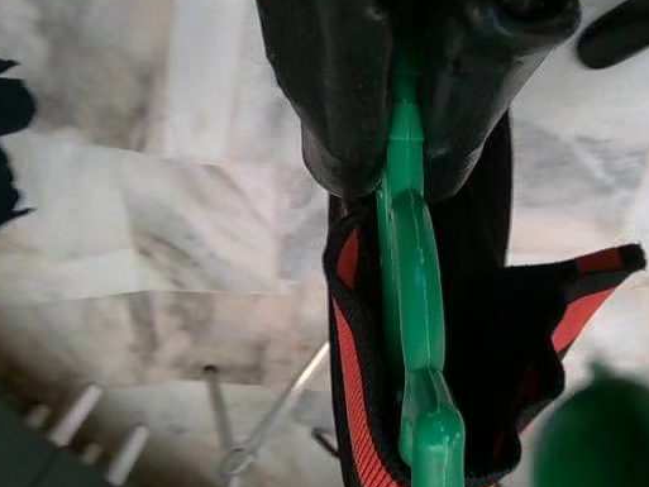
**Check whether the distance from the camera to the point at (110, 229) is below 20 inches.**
no

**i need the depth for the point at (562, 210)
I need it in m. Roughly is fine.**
0.80

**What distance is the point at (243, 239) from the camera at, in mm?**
973

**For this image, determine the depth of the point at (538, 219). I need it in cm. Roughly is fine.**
81

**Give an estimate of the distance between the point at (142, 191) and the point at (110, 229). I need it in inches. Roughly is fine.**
5

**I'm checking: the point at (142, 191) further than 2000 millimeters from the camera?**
no

